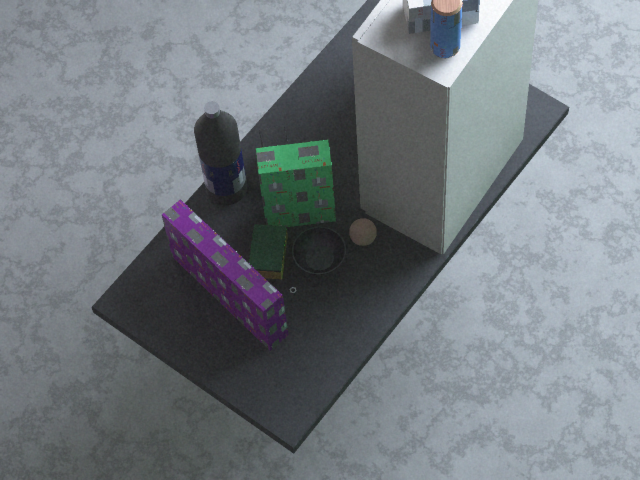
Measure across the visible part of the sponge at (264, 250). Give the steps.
Real span ≈ 7.0 cm
Endpoints: (251, 249), (285, 253)
Span in the image = √((285 − 251)² + (253 − 249)²) = 34 px
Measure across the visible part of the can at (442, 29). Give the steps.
Real span ≈ 5.0 cm
Endpoints: (431, 29), (460, 29)
Span in the image = 460 − 431 = 29 px
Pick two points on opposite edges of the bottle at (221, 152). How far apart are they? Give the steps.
Real span ≈ 8.5 cm
Endpoints: (199, 156), (240, 149)
Span in the image = √((240 − 199)² + (156 − 149)²) = 42 px
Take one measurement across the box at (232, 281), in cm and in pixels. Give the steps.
Real span ≈ 34.8 cm
Endpoints: (162, 214), (288, 334)
Span in the image = √((288 − 162)² + (334 − 214)²) = 174 px
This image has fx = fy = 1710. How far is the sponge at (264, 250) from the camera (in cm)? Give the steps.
Depth = focal length × real span ÷ span in the image = 1710 × 7.0 ÷ 34 = 352.1 cm
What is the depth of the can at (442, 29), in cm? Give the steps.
Depth = focal length × real span ÷ span in the image = 1710 × 5.0 ÷ 29 = 294.8 cm
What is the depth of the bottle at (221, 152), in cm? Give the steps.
Depth = focal length × real span ÷ span in the image = 1710 × 8.5 ÷ 42 = 346.1 cm
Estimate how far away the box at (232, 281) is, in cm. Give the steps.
Depth = focal length × real span ÷ span in the image = 1710 × 34.8 ÷ 174 = 342.0 cm
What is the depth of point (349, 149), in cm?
365.6
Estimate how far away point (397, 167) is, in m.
3.329
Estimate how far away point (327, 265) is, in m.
3.521
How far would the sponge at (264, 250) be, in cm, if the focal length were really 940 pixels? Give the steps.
Depth = focal length × real span ÷ span in the image = 940 × 7.0 ÷ 34 = 193.5 cm
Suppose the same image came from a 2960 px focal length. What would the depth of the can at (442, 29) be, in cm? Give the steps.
Depth = focal length × real span ÷ span in the image = 2960 × 5.0 ÷ 29 = 510.3 cm
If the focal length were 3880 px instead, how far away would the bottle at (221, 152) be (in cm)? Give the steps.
Depth = focal length × real span ÷ span in the image = 3880 × 8.5 ÷ 42 = 785.2 cm
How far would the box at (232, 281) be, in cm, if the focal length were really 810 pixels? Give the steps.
Depth = focal length × real span ÷ span in the image = 810 × 34.8 ÷ 174 = 162.0 cm
